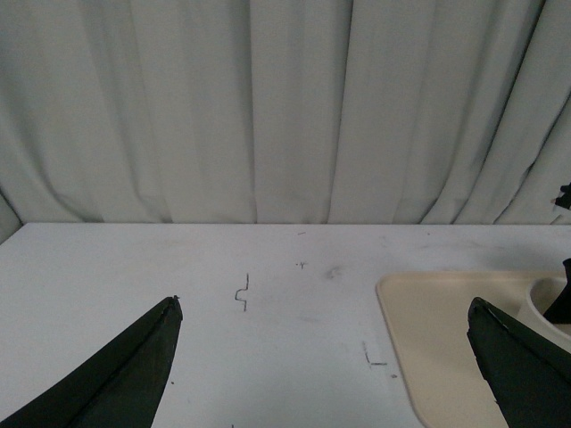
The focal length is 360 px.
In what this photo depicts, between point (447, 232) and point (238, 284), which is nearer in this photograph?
point (238, 284)

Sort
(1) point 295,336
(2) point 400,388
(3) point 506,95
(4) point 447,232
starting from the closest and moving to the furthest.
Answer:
(2) point 400,388 < (1) point 295,336 < (3) point 506,95 < (4) point 447,232

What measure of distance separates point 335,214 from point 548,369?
0.515 meters

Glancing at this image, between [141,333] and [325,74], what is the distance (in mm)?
420

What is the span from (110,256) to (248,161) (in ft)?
0.823

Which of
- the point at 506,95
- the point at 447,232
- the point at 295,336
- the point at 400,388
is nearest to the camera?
the point at 400,388

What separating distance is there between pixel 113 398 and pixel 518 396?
0.289 feet

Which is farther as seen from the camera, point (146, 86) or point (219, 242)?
point (219, 242)

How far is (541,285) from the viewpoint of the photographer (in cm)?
37.6

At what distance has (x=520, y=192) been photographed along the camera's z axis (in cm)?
56.4

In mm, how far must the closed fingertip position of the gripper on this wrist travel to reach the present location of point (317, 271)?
406

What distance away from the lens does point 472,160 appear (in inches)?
20.67

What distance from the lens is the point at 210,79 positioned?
444 mm

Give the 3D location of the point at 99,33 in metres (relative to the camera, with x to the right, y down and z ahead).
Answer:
(-0.219, -0.219, 0.415)

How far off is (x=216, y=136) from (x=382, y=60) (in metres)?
0.234

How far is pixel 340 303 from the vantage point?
44.8 cm

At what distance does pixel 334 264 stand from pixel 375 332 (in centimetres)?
13.0

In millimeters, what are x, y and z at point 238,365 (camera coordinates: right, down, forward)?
(-49, 152, 370)

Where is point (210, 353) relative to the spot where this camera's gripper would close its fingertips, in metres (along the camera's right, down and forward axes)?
(-0.090, 0.123, 0.280)

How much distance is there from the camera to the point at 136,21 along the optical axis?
15.86 inches

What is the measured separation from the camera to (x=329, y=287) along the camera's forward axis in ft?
1.556

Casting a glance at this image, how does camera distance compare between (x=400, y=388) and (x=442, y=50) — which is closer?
(x=400, y=388)

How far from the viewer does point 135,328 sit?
83 millimetres

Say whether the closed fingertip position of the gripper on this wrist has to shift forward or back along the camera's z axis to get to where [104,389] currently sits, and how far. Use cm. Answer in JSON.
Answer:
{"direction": "back", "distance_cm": 3.6}

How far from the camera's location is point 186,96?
45.4 cm

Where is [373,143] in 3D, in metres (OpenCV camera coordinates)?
(0.123, -0.106, 0.495)

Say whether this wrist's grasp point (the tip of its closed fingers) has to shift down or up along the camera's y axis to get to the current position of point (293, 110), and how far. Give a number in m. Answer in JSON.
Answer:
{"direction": "up", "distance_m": 0.163}
